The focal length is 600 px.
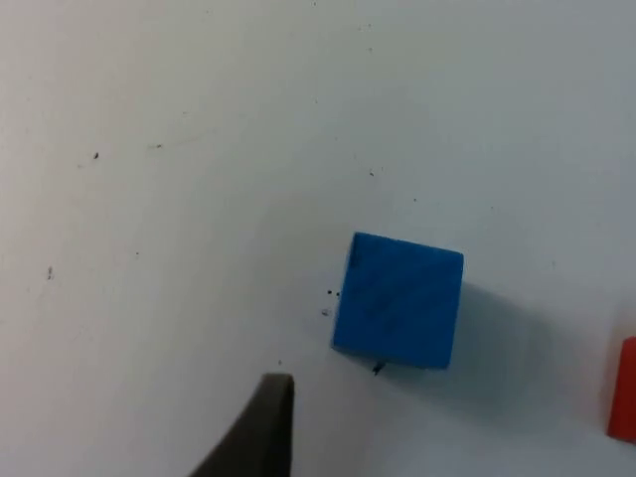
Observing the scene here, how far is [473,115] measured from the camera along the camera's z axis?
1.086 feet

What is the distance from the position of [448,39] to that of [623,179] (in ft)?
0.397

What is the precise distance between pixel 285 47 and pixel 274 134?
0.173 feet

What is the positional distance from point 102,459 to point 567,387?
227 mm

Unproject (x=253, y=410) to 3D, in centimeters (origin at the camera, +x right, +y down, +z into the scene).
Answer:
(-1.0, 2.6, 10.0)

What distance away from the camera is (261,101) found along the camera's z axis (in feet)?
1.093

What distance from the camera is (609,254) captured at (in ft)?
1.029

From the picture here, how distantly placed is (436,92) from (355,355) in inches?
5.94

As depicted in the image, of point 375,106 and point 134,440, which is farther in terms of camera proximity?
point 375,106

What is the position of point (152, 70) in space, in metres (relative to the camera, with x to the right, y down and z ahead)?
(-0.091, -0.103, 0.337)

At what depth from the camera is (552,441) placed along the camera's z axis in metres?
0.293

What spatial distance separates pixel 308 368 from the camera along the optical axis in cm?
30.1

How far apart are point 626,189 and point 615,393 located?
106mm

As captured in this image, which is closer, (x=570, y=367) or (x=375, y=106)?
(x=570, y=367)

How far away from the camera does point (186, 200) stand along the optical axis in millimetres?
320

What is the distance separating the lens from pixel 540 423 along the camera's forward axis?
295 mm

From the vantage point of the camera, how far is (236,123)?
330mm

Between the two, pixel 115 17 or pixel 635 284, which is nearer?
pixel 635 284

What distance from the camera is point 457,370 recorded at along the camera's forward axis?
0.301 metres

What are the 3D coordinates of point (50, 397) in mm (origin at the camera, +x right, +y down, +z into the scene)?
(-130, 69, 298)

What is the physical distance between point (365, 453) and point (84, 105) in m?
0.235
